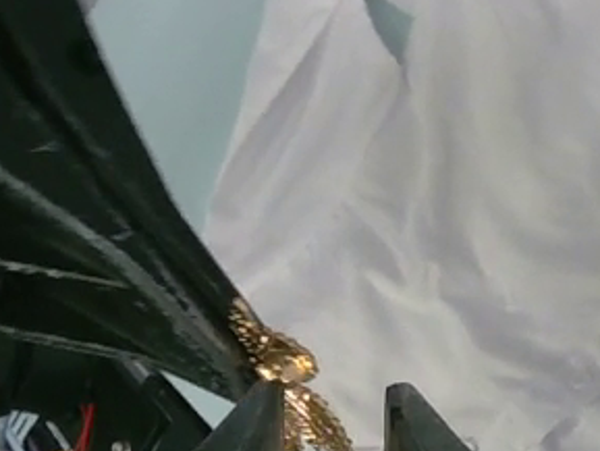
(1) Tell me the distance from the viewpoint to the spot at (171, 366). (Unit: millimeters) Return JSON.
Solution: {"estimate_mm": 196}
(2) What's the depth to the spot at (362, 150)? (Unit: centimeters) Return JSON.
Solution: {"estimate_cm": 51.7}
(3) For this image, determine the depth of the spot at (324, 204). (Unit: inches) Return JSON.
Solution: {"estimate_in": 20.6}
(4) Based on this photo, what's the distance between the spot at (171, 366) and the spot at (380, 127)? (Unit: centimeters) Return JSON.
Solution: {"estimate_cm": 34.1}
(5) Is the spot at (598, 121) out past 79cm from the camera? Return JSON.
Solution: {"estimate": false}
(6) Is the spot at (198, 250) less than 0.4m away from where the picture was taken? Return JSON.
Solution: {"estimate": true}
